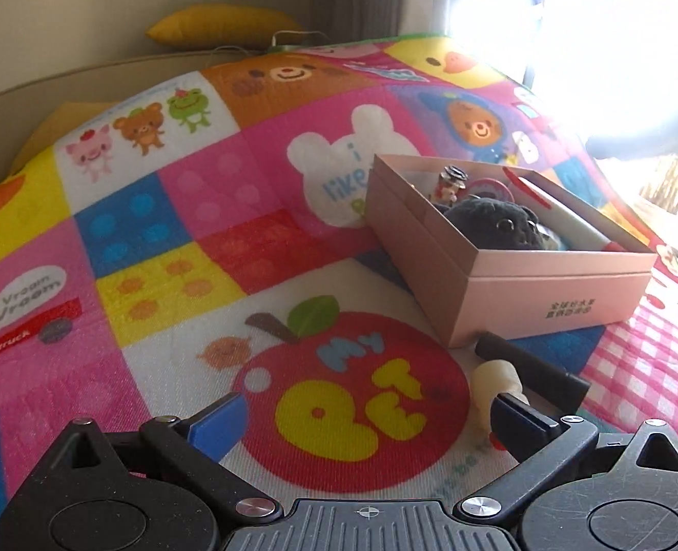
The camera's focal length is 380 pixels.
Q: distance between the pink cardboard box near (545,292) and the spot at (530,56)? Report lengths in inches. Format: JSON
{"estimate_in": 108.5}
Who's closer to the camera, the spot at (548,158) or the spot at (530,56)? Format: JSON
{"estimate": "spot at (548,158)"}
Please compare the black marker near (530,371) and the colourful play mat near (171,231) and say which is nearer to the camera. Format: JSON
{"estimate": "black marker"}
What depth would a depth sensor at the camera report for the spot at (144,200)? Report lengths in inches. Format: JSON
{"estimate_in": 13.1}
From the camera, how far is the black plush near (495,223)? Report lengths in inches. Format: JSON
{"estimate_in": 8.4}
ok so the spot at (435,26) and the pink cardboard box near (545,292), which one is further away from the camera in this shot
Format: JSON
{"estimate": "spot at (435,26)"}
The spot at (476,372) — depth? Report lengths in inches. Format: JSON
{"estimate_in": 7.3}
